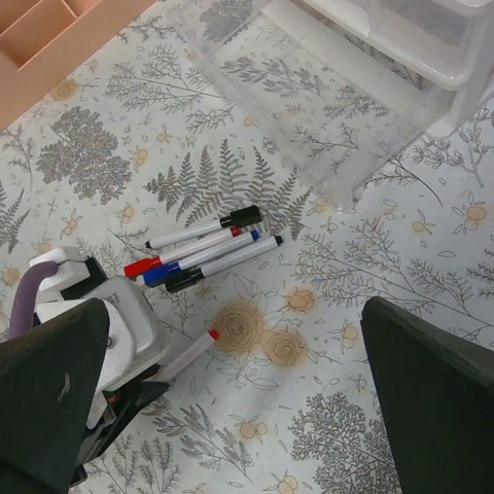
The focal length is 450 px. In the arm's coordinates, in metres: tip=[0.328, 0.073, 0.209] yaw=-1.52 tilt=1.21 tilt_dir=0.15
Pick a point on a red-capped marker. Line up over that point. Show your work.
Red-capped marker: at (212, 239)
Spot straight below the gripper: (312, 358)
Offset right in the image ≈ -0.077 m
Offset up in the image ≈ 0.101 m
Image right, in the arm's axes = (cos(yaw), sin(yaw)) = (cos(-1.52), sin(-1.52)) = (0.051, -0.999)
Image up, in the arm's axes = (-sin(yaw), cos(yaw)) = (0.999, 0.051)
Move = offset right · image right + offset up · image up = -0.077 · (0.051, -0.999) + 0.101 · (0.999, 0.051) = (0.097, 0.082) m
New position = tip + move = (0.328, 0.073) + (0.097, 0.082) = (0.425, 0.155) m
Distance to move = √(0.097² + 0.082²) = 0.127 m
Lined up before moving (within 0.02 m)? 0.127 ≥ 0.02, so no
